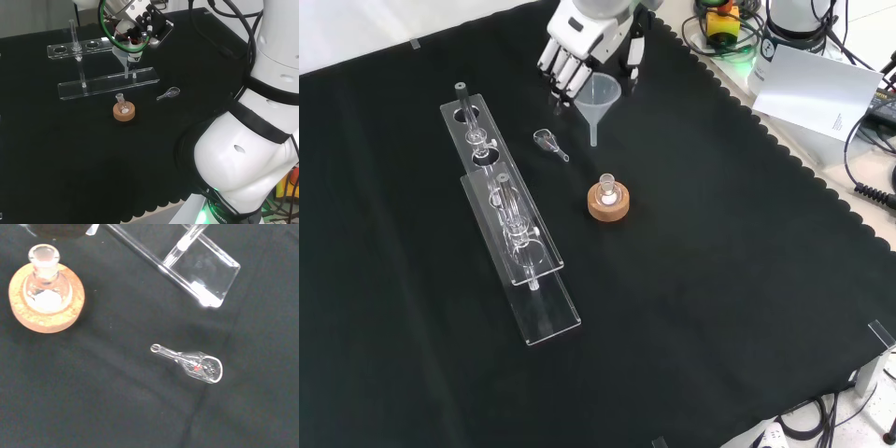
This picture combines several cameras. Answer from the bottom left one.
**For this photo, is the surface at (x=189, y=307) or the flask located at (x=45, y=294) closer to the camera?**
From the camera's viewpoint, the closer of the surface at (x=189, y=307) and the flask located at (x=45, y=294) is the flask located at (x=45, y=294).

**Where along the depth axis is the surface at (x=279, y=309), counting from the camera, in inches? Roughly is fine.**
The camera depth at the surface at (x=279, y=309) is 19 inches.

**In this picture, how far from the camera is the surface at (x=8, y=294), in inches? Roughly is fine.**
The distance from the camera to the surface at (x=8, y=294) is 13 inches.

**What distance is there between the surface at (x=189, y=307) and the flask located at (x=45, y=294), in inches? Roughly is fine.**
Measured in 3D, the distance from the surface at (x=189, y=307) to the flask located at (x=45, y=294) is 8 inches.

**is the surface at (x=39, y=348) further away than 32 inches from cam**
No.

